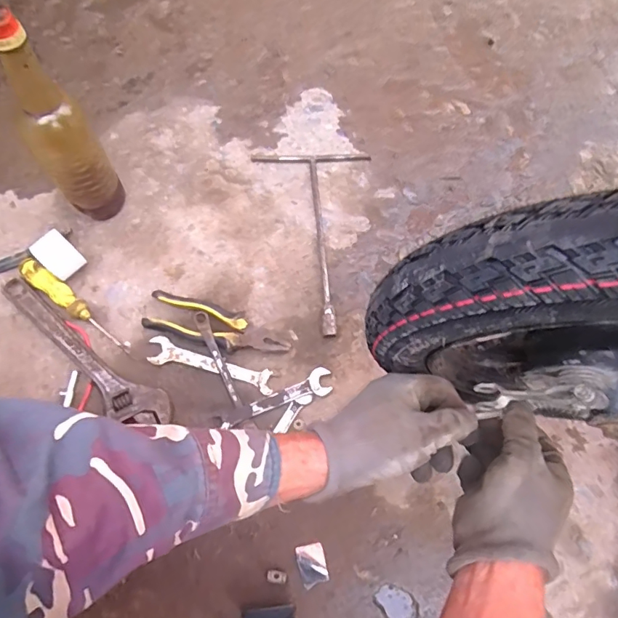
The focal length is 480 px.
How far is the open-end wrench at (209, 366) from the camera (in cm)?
63.0
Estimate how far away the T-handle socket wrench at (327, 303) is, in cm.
68.4
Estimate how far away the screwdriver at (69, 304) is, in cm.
63.5
